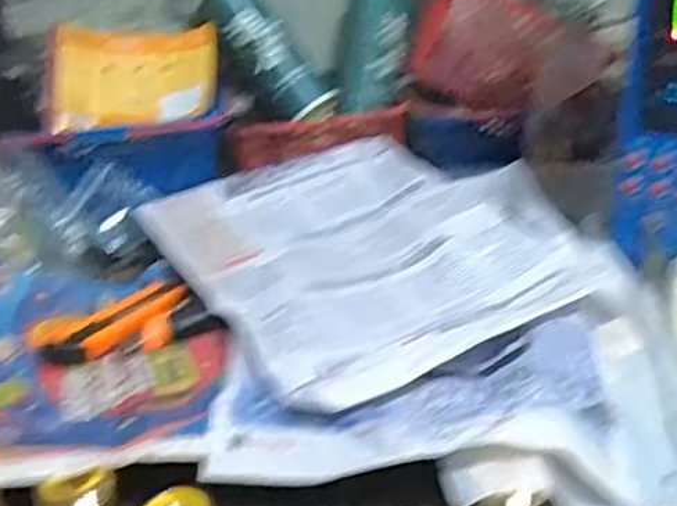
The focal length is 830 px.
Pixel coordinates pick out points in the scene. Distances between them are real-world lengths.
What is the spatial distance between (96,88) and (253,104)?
0.165 m

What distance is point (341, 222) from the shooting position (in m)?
0.705

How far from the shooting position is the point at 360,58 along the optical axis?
902 millimetres

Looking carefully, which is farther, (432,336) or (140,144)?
(140,144)

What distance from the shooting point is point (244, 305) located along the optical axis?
592 millimetres

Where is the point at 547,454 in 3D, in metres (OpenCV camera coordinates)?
(0.115, 0.111, 0.462)

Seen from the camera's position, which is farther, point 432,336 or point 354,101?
point 354,101

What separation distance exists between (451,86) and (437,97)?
19 mm

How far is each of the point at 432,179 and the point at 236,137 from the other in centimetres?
25.0

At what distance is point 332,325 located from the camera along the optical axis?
574 millimetres

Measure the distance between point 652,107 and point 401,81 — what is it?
333 mm

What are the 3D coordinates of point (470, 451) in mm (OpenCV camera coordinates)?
(73, 110, 464)

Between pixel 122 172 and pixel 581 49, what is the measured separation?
0.477 metres

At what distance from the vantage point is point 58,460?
0.481 metres

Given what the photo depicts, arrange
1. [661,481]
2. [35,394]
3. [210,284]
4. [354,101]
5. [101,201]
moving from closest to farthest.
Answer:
1. [661,481]
2. [35,394]
3. [210,284]
4. [101,201]
5. [354,101]

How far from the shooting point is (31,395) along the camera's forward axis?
55.0 centimetres

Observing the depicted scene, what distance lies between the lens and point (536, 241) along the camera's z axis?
64.9cm

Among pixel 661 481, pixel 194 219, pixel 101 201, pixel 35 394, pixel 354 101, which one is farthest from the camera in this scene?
pixel 354 101

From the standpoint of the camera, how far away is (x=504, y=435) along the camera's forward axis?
464 mm

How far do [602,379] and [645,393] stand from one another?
33mm

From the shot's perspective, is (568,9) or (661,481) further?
(568,9)

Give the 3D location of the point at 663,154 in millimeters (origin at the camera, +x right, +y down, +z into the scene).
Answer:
(241, -73, 621)

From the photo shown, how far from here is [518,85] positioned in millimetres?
862
